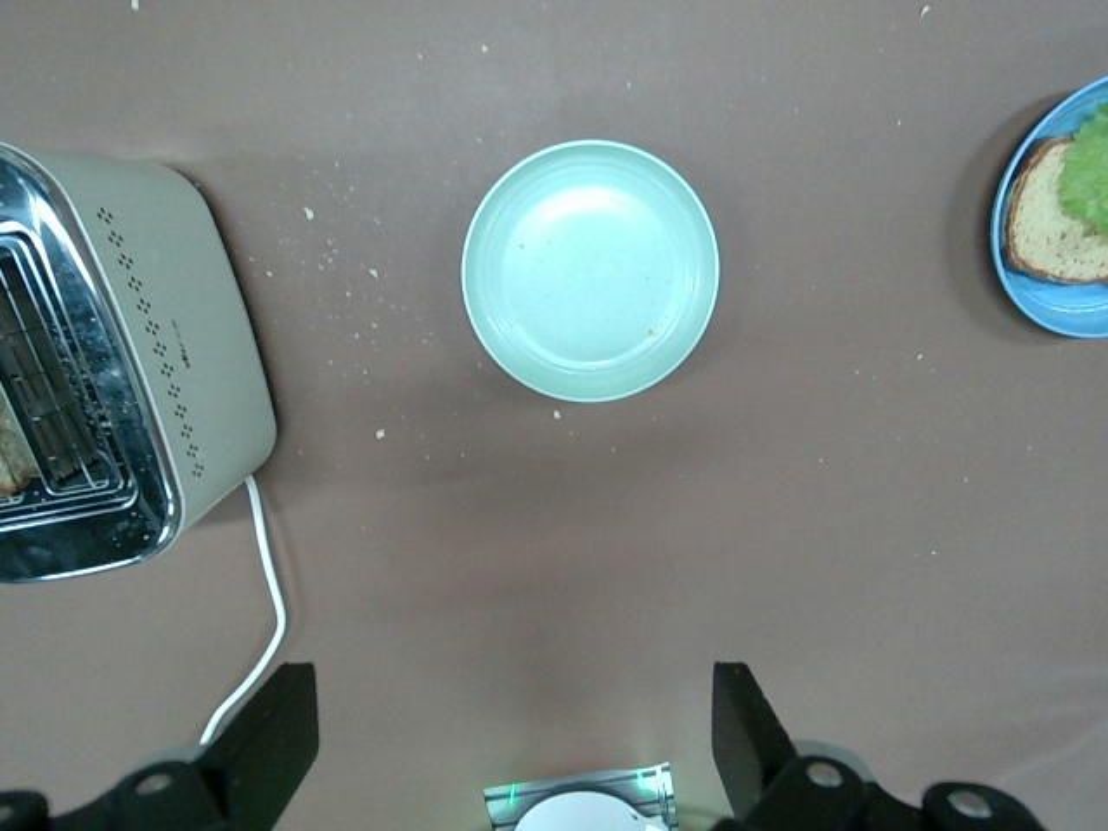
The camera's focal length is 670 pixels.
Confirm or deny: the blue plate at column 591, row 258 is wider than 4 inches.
yep
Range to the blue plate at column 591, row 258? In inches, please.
approximately 20.9 inches
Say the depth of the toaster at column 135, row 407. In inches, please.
approximately 15.0 inches
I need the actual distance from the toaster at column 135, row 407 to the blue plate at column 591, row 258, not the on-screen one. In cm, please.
approximately 33.0 centimeters
